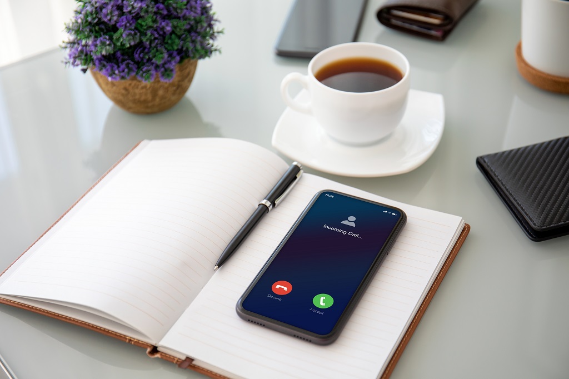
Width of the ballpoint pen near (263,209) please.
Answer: 9 mm
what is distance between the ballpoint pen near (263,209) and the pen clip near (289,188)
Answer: 35 mm
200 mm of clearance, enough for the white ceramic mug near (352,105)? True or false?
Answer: True
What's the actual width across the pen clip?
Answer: 4 mm
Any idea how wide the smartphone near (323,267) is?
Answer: 72 mm
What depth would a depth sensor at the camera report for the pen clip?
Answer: 713 mm
